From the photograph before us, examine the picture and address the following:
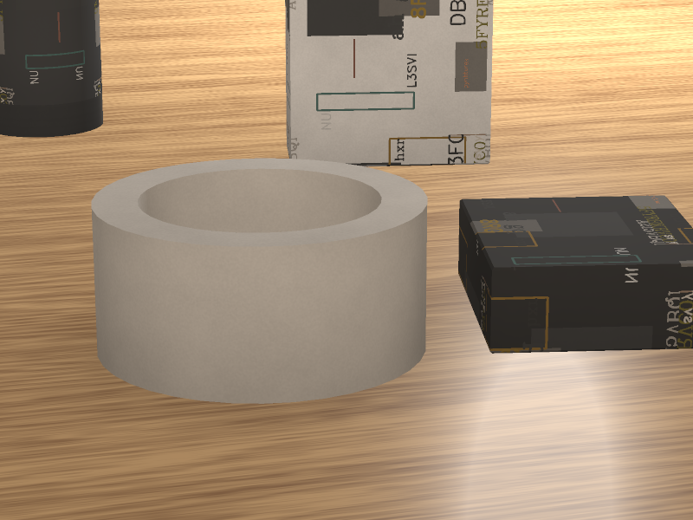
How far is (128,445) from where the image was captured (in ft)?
1.785

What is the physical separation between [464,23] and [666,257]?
0.783 feet

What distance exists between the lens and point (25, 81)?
2.915ft

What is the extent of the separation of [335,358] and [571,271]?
84 mm

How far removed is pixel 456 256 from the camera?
2.348 ft

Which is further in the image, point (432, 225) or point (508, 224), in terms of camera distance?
point (432, 225)

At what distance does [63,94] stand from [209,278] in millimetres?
350

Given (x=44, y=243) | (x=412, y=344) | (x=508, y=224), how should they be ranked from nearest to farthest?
(x=412, y=344) → (x=508, y=224) → (x=44, y=243)

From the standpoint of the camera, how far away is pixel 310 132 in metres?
0.836

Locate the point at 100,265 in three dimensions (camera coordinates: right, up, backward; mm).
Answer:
(-75, -2, -594)

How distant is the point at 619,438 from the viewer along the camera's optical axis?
1.800 ft

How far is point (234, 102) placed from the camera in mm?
967

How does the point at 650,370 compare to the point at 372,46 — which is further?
the point at 372,46

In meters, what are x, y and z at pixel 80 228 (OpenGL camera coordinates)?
(-0.102, 0.012, -0.752)

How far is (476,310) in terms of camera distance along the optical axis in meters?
0.647

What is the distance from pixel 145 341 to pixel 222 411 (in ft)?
0.109

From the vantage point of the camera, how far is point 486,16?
0.828 m

